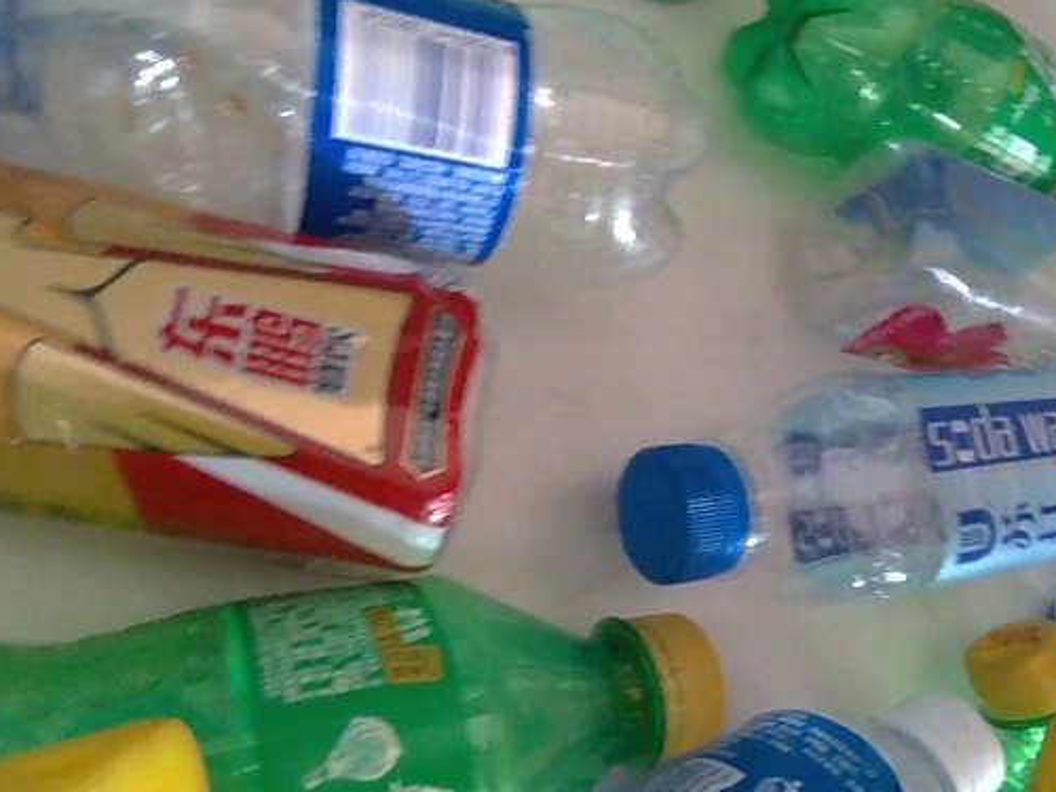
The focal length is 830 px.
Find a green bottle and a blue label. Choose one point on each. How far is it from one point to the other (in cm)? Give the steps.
Green bottle: at (862, 58), depth ≈ 23.3 cm
Blue label: at (421, 117), depth ≈ 15.5 cm
Gap in the image plane ≈ 11.8 cm
Depth gap = 23.3 - 15.5 = 7.8 cm
Straight-line distance = √(gap in the image plane² + depth gap²) = √(11.8² + 7.8²) = 14.1 cm
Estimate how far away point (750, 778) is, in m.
0.172
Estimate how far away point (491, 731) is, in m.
0.134
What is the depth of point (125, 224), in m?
0.130
